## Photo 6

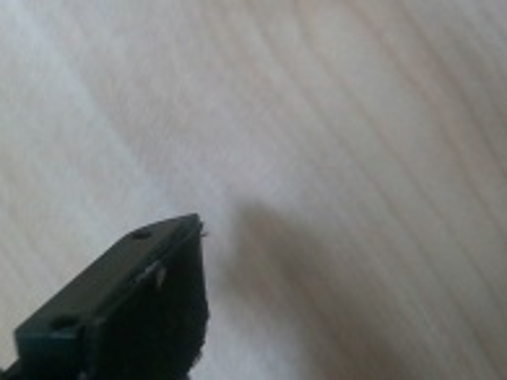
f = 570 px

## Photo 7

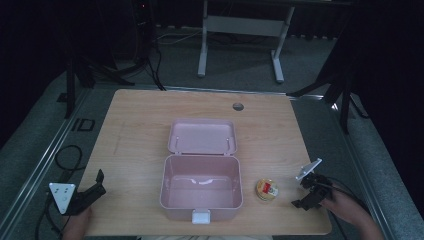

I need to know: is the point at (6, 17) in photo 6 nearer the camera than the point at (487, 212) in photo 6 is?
No.
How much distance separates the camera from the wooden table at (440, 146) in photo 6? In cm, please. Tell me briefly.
It's 11 centimeters away.
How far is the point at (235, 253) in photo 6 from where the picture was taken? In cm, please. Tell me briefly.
It's roughly 12 centimeters from the lens.
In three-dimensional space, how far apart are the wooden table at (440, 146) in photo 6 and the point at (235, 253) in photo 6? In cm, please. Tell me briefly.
I get 5 centimeters.
